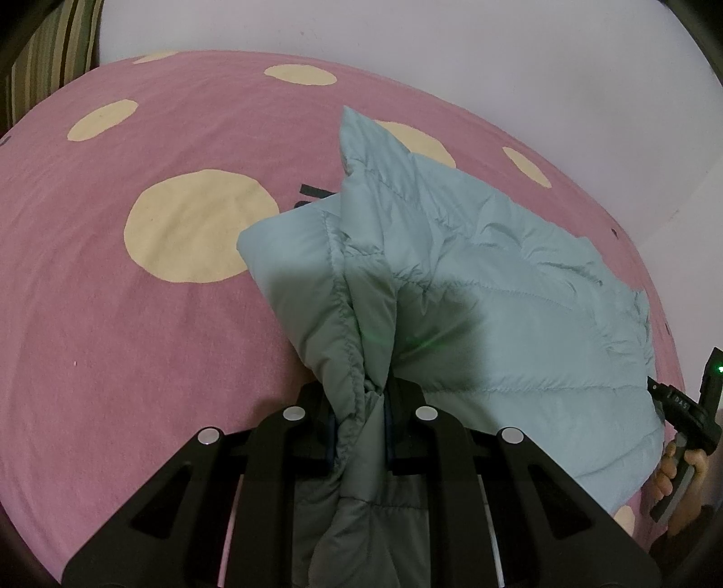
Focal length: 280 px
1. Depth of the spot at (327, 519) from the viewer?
7.5 cm
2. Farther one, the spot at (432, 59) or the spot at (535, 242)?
The spot at (432, 59)
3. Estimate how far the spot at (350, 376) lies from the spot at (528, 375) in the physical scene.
11.6 cm
